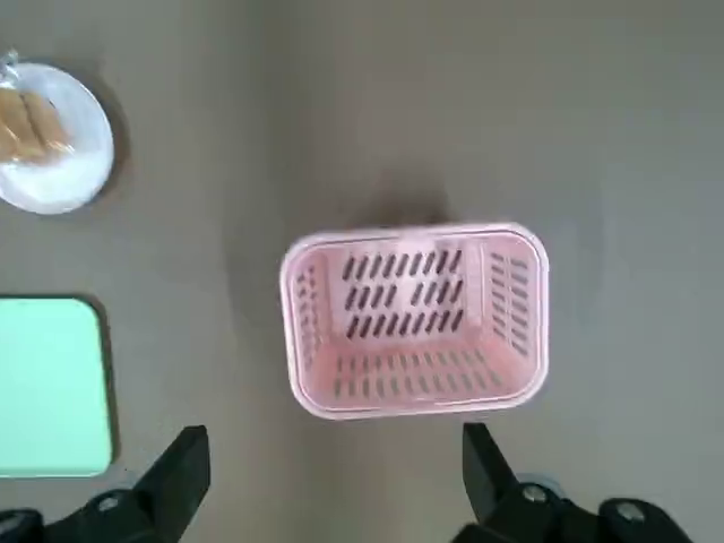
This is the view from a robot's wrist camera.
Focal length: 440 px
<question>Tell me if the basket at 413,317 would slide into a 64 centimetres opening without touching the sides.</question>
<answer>Yes.</answer>
